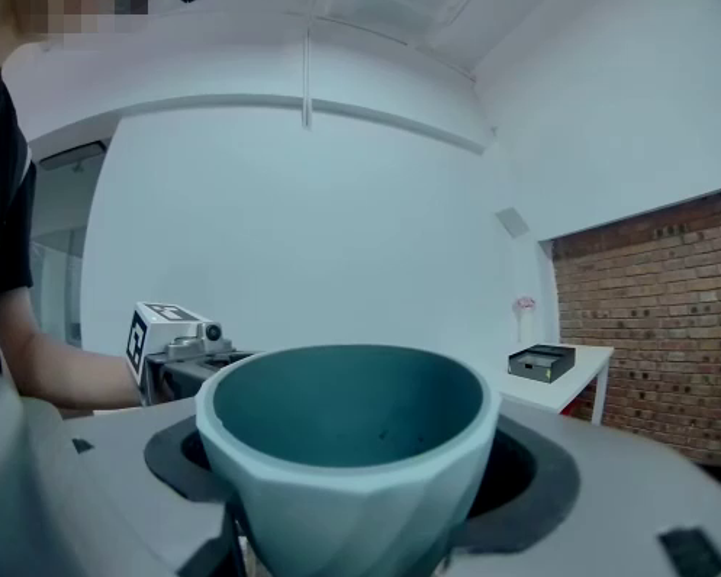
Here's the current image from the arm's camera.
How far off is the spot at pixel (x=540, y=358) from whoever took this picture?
About 73 centimetres.
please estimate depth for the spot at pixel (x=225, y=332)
That's 72 centimetres.
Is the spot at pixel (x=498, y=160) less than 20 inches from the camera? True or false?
false
